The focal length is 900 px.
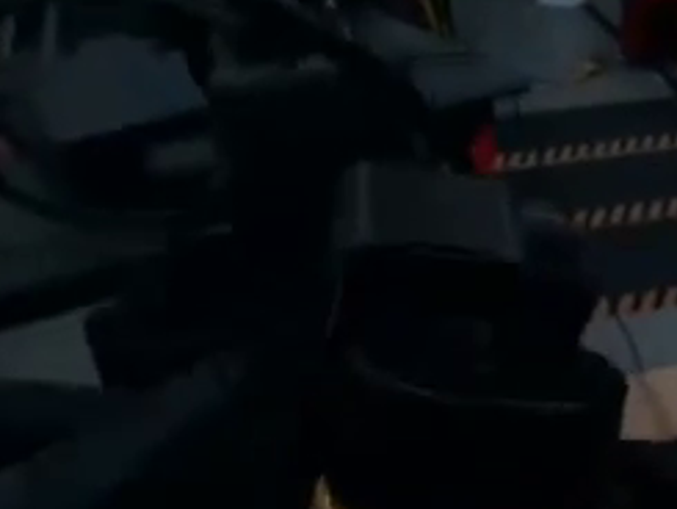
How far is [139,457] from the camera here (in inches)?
3.18

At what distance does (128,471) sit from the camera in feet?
0.26

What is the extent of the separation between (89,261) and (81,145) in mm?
127

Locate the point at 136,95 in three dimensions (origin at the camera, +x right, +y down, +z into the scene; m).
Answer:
(-0.230, -0.186, 1.097)

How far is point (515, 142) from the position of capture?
344.3cm

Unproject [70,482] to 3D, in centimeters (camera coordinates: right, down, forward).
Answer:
(-2.1, 1.8, 7.7)

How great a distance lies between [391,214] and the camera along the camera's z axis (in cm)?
20.4

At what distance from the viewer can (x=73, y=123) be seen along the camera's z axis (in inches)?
41.95

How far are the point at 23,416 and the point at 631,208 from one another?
2833 millimetres

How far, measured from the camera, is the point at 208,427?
3.61 inches

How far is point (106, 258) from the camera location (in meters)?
1.02

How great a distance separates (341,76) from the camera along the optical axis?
0.26m

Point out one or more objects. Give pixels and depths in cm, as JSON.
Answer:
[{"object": "dark lid", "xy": [471, 457], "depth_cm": 12.1}]
